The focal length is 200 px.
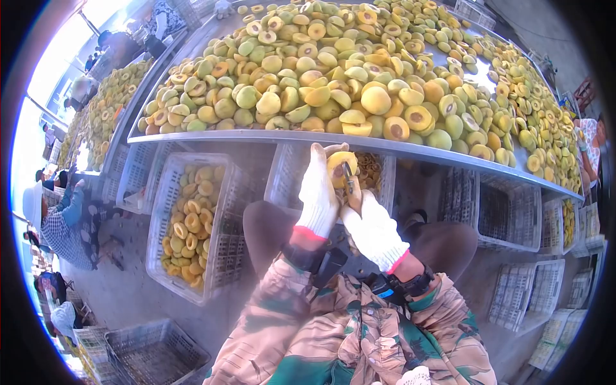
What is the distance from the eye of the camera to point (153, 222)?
573mm

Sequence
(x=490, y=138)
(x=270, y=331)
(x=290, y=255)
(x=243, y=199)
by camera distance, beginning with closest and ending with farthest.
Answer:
(x=270, y=331), (x=290, y=255), (x=490, y=138), (x=243, y=199)

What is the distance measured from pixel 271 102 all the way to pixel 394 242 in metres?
0.382

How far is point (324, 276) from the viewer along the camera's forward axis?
0.285 metres

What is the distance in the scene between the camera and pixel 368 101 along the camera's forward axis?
0.392 m

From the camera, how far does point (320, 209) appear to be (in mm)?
276

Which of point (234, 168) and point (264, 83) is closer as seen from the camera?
point (264, 83)

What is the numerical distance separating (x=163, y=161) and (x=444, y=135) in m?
1.032

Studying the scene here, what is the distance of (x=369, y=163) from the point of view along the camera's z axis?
71.3cm

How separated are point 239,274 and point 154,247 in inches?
15.07

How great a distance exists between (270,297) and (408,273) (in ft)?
0.690

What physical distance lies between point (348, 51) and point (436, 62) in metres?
0.354

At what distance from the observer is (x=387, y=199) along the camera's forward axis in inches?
20.47

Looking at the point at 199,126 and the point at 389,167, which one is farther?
the point at 389,167

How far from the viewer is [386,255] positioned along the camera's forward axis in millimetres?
237

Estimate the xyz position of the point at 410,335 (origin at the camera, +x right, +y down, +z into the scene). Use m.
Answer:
(0.145, 0.217, 0.207)

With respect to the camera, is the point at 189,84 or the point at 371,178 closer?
the point at 189,84

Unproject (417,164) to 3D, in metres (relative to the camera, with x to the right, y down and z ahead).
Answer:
(0.457, -0.108, 0.768)

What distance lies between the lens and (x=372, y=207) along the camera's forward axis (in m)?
0.277

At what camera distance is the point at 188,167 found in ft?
2.413

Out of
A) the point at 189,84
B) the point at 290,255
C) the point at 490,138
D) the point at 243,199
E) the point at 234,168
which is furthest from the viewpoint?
the point at 243,199

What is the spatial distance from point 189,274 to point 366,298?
622 millimetres

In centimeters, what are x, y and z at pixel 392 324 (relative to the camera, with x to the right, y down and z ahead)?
(11.3, 19.1, 21.4)
